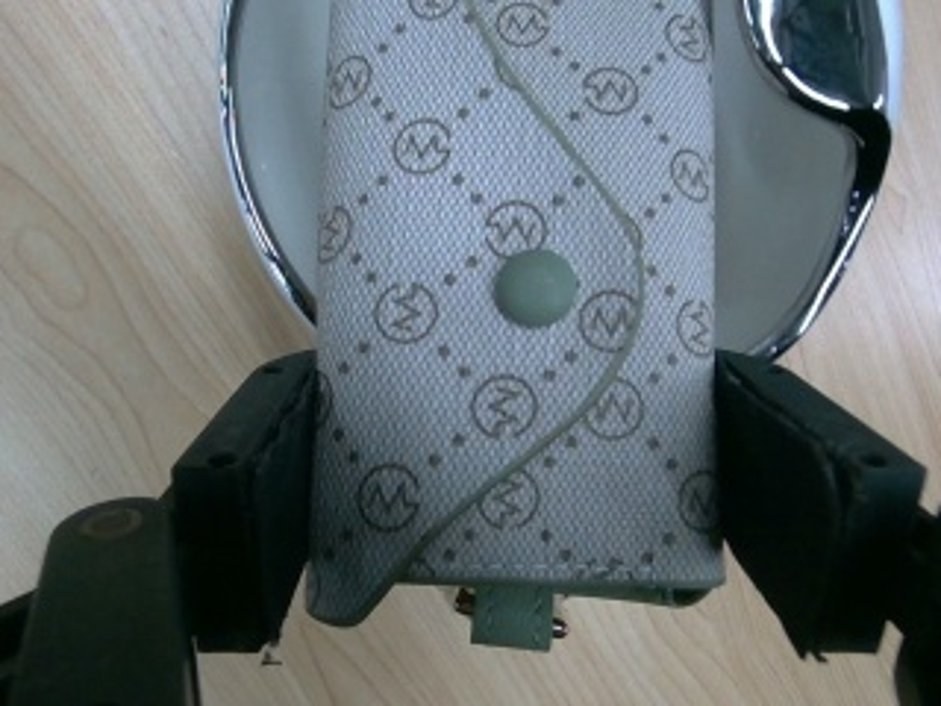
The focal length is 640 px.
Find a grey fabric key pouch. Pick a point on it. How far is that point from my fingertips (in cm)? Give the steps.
Where the fingertips would meet: pixel (511, 389), depth ≈ 11.2 cm
Grey fabric key pouch: pixel (516, 295), depth ≈ 8.3 cm
Ahead = object depth - fingertip depth = 8.3 - 11.2 = -2.9 cm
Right of the fingertips ≈ -0.2 cm
Down from the fingertips ≈ -1.4 cm
Total distance = sqrt(ahead^2 + right^2 + down^2) = sqrt((-2.9)^2 + (-0.2)^2 + (-1.4)^2) = 3.2 cm
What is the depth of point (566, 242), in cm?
8.4
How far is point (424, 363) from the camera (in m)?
0.08
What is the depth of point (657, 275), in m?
0.08
